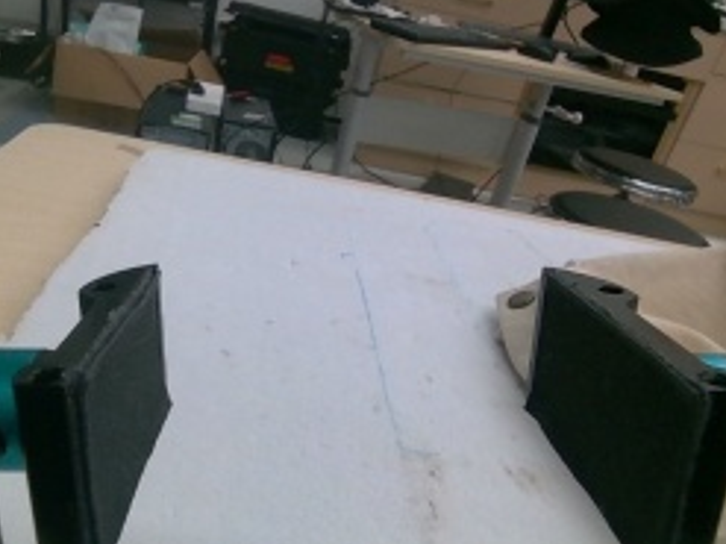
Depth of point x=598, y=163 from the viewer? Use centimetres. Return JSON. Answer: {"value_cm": 185.6}
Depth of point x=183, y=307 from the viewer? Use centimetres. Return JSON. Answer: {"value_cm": 26.1}
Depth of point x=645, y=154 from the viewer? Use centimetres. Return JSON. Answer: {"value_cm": 301.8}
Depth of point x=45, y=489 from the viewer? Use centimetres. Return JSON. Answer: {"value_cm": 6.8}
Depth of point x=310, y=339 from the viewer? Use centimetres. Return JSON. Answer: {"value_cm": 26.4}
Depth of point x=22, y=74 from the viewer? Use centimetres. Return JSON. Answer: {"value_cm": 272.9}
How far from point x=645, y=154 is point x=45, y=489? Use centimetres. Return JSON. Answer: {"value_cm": 326.4}
